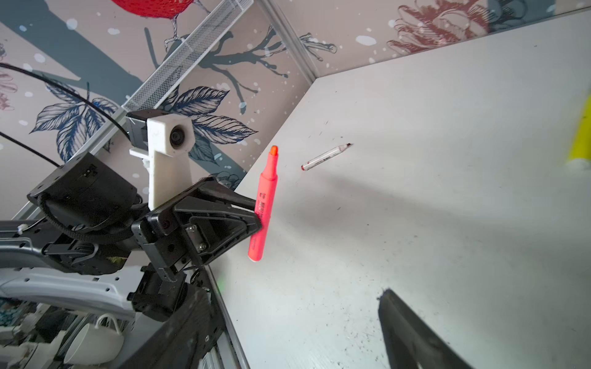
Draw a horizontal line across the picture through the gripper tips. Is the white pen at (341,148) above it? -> Yes
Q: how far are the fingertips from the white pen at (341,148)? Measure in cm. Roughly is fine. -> Approx. 41 cm
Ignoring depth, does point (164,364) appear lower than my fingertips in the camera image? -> Yes
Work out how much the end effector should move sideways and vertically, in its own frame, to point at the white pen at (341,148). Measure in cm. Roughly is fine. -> Right by 11 cm, then down by 6 cm
